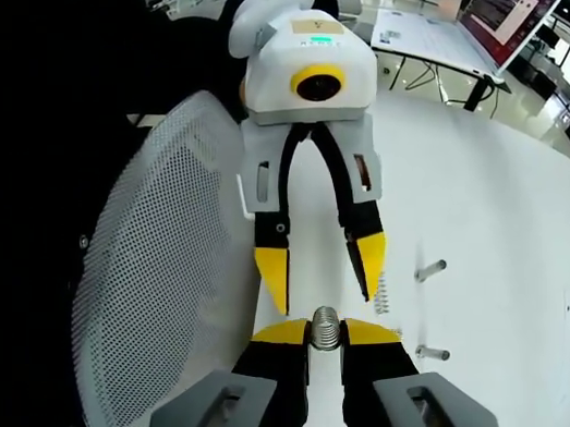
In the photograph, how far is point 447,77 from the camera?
1792mm

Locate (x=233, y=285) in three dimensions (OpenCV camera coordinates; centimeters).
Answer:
(-6.7, 9.1, 28.0)

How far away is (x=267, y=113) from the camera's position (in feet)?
0.41

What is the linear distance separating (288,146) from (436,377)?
0.15 metres

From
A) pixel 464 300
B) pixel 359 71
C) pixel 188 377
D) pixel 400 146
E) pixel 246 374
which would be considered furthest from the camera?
pixel 400 146

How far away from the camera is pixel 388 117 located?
1.278 feet

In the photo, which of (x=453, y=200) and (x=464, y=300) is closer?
(x=464, y=300)

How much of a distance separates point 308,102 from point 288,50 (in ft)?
0.13

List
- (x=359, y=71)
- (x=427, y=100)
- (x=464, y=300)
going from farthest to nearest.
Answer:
(x=427, y=100) → (x=464, y=300) → (x=359, y=71)

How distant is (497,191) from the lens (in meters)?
0.29

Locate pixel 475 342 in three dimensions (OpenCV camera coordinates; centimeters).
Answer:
(24.3, 17.1, 18.8)

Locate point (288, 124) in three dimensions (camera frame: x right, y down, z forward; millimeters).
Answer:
(1, -58, 143)

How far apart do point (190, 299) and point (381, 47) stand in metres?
0.47

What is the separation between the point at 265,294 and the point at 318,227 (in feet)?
0.36

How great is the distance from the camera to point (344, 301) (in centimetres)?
24.6

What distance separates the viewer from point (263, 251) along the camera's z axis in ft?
0.47

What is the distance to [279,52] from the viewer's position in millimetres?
85

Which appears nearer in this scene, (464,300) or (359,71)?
(359,71)

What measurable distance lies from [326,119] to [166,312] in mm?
224

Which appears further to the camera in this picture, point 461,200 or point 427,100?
point 427,100

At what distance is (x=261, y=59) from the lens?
0.299 ft

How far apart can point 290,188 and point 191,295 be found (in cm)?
19.4

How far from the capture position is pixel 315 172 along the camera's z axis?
1.105 feet
